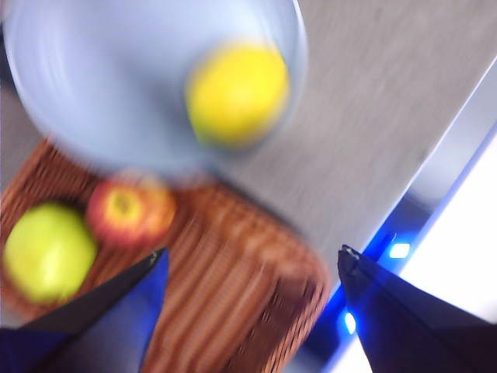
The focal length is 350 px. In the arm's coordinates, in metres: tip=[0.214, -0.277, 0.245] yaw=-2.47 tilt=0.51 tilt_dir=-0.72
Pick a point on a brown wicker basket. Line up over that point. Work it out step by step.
Brown wicker basket: at (247, 291)
Spot straight below the gripper: (278, 245)
Offset right in the image ≈ -0.032 m
Offset up in the image ≈ -0.045 m
Image right, in the arm's axes = (cos(yaw), sin(yaw)) = (cos(-2.47), sin(-2.47)) = (-0.783, -0.622)
Image up, in the arm's axes = (-sin(yaw), cos(yaw)) = (0.622, -0.783)
Move = offset right × image right + offset up × image up = -0.032 × (-0.783, -0.622) + (-0.045) × (0.622, -0.783) = (-0.003, 0.055) m
Goal = tip + move = (0.214, -0.277) + (-0.003, 0.055) = (0.211, -0.222) m
Length of the move = √((-0.003)² + 0.055²) = 0.055 m
Already lined up (within 0.02 m)? 0.055 ≥ 0.02, so no
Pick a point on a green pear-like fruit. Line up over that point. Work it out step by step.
Green pear-like fruit: at (50, 246)
Spot straight below the gripper: (278, 245)
Offset right in the image ≈ -0.192 m
Offset up in the image ≈ 0.002 m
Image right, in the arm's axes = (cos(yaw), sin(yaw)) = (cos(-2.47), sin(-2.47)) = (-0.783, -0.622)
Image up, in the arm's axes = (-sin(yaw), cos(yaw)) = (0.622, -0.783)
Move = offset right × image right + offset up × image up = -0.192 × (-0.783, -0.622) + 0.002 × (0.622, -0.783) = (0.152, 0.118) m
Goal = tip + move = (0.214, -0.277) + (0.152, 0.118) = (0.366, -0.159) m
Length of the move = √(0.152² + 0.118²) = 0.192 m
Already lined up (within 0.02 m)? 0.192 ≥ 0.02, so no
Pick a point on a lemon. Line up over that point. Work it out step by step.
Lemon: at (237, 89)
Spot straight below the gripper: (278, 245)
Offset right in the image ≈ -0.020 m
Offset up in the image ≈ 0.105 m
Image right, in the arm's axes = (cos(yaw), sin(yaw)) = (cos(-2.47), sin(-2.47)) = (-0.783, -0.622)
Image up, in the arm's axes = (-sin(yaw), cos(yaw)) = (0.622, -0.783)
Move = offset right × image right + offset up × image up = -0.020 × (-0.783, -0.622) + 0.105 × (0.622, -0.783) = (0.081, -0.070) m
Goal = tip + move = (0.214, -0.277) + (0.081, -0.070) = (0.295, -0.347) m
Length of the move = √(0.081² + (-0.070)²) = 0.107 m
Already lined up (within 0.02 m)? 0.107 ≥ 0.02, so no
